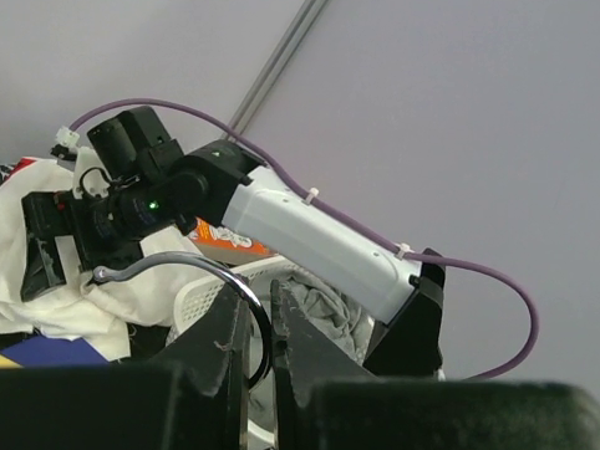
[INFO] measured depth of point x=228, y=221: 44.2 cm
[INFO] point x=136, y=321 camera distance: 60.7 cm
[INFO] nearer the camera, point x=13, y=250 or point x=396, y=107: Point x=13, y=250
